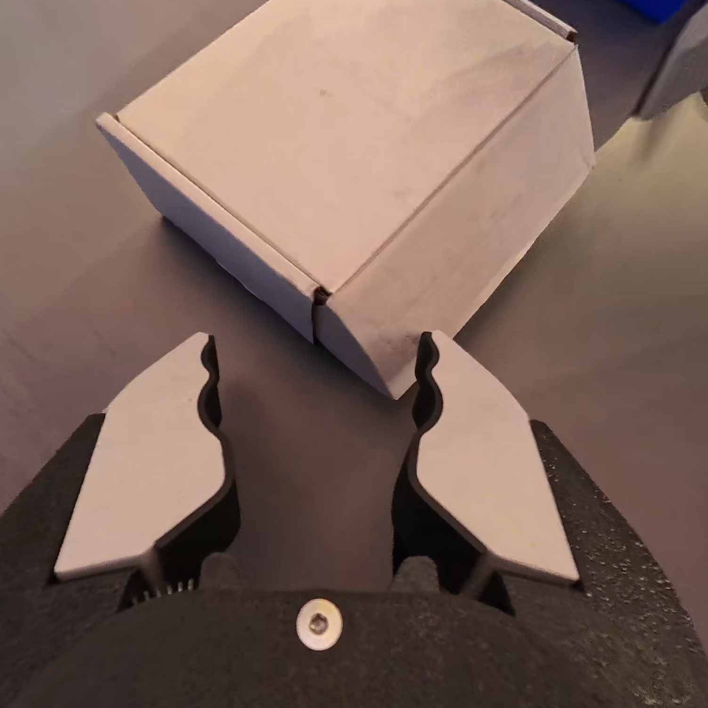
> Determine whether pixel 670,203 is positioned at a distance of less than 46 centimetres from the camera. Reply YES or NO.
YES
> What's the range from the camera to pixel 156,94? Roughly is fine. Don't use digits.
thirteen centimetres
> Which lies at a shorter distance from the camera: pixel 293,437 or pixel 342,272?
pixel 342,272
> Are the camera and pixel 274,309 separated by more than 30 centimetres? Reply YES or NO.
NO
